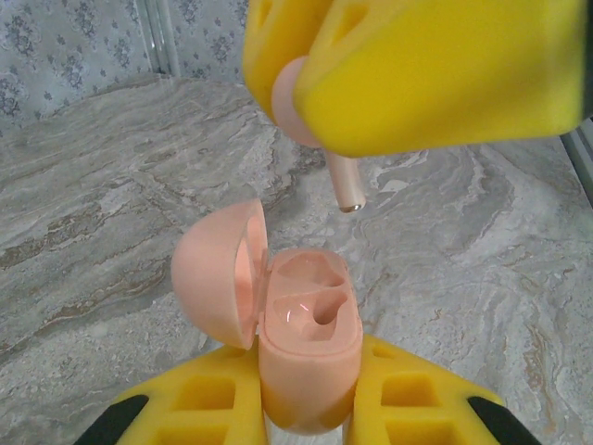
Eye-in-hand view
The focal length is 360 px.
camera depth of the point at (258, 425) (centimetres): 5.7
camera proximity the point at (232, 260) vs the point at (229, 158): point at (232, 260)
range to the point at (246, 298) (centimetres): 7.3
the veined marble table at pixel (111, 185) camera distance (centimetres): 39.0
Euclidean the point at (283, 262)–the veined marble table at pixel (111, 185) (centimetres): 36.4
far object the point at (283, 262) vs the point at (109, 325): point at (109, 325)
